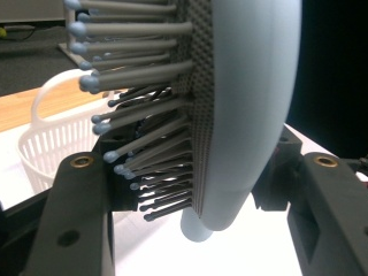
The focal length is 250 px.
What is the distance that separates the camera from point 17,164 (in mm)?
304

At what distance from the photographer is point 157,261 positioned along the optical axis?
0.894 feet

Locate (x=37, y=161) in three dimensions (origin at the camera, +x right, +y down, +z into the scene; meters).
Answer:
(-0.157, 0.025, 0.261)

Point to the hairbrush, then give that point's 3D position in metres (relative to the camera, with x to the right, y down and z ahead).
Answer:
(238, 115), at (0.012, -0.005, 0.055)

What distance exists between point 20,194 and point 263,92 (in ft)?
1.029

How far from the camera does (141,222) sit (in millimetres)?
299

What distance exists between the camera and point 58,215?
0.058 meters

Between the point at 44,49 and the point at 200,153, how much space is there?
1.944 m

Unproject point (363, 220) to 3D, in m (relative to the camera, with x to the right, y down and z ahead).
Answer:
(0.041, 0.019, 0.058)

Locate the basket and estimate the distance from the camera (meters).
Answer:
(50, 143), 0.267 meters

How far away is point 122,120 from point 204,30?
0.102 ft

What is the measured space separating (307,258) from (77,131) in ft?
0.893

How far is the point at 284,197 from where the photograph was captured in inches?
3.60

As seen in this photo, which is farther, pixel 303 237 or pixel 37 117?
pixel 37 117

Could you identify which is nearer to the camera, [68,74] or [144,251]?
[68,74]

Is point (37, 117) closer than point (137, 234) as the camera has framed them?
Yes

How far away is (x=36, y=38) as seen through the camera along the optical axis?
173.3 centimetres

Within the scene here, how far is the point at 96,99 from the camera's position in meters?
0.447

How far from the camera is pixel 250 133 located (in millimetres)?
57
